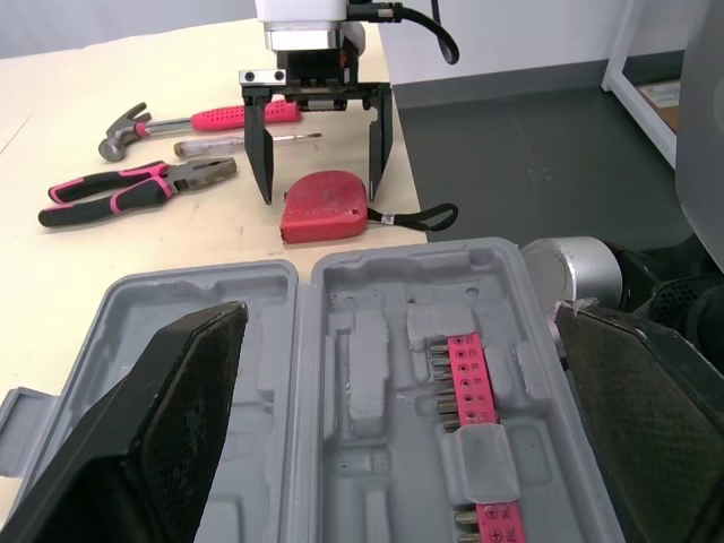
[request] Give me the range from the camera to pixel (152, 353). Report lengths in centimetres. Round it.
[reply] 7 centimetres
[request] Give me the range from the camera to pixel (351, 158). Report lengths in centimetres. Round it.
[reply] 36 centimetres
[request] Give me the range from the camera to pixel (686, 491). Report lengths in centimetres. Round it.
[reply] 6 centimetres
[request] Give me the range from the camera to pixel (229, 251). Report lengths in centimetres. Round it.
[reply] 31 centimetres
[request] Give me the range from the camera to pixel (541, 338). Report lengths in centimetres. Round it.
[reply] 21 centimetres
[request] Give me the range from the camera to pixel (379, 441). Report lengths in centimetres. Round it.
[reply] 21 centimetres
